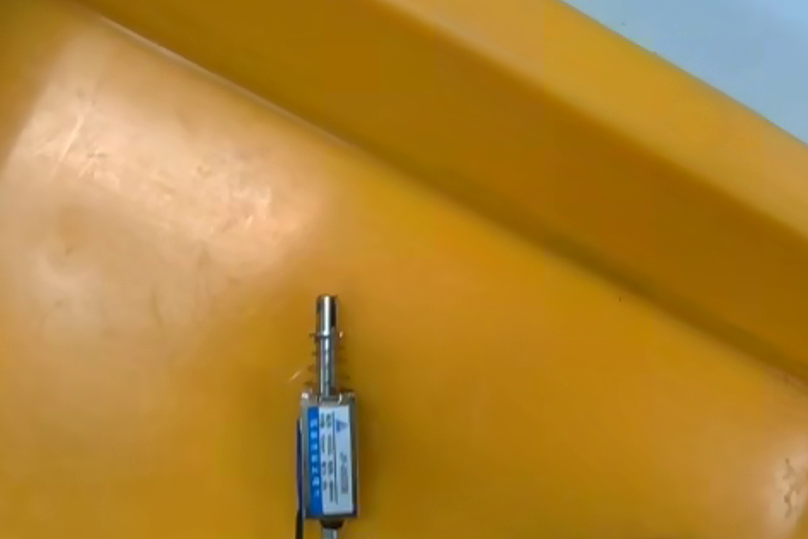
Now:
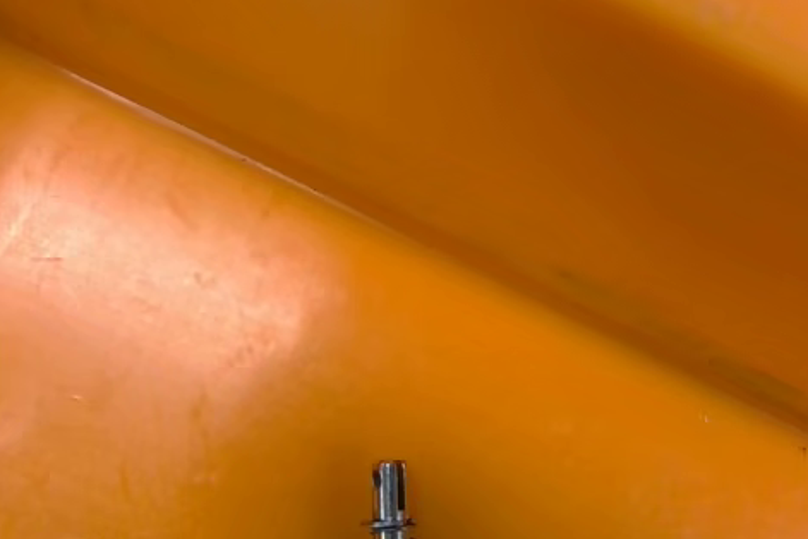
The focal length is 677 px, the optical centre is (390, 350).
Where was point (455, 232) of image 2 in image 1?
[375, 141]
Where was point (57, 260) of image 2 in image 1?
[104, 155]
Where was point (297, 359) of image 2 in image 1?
[268, 227]
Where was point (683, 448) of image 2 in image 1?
[533, 296]
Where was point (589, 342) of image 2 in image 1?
[471, 221]
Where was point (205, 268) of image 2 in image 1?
[204, 163]
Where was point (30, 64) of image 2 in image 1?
[77, 12]
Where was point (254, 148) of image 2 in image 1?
[237, 78]
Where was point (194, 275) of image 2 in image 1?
[197, 168]
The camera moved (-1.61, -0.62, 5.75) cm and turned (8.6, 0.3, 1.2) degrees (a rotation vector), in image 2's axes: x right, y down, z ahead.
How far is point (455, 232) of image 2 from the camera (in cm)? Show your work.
Match in image 1: (375, 141)
Lens distortion: small
Without the rotation = (375, 141) rotated by (-8.6, -0.3, -1.2) degrees = (369, 248)
Shift in x = 369 - 455 = -86 px
Pixels from centre = 369 - 390 = -21 px
Depth = (focal length * move right - pixels from centre * move ahead) / shift = (677 * (-1.61) - (-21) * 5.75) / (-86) = (-1089.97 - (-120.75)) / (-86) = -969.22 / (-86) = 11.3 cm
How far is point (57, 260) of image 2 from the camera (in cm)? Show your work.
Match in image 1: (104, 155)
Lens distortion: small
Without the rotation = (104, 155) rotated by (-8.6, -0.3, -1.2) degrees = (106, 267)
Shift in x = 106 - 57 = 49 px
Pixels from centre = 106 - 390 = -284 px
Depth = (focal length * move right - pixels from centre * move ahead) / shift = (677 * (-1.61) - (-284) * 5.75) / 49 = (-1089.97 - (-1633)) / 49 = 543.03 / 49 = 11.1 cm
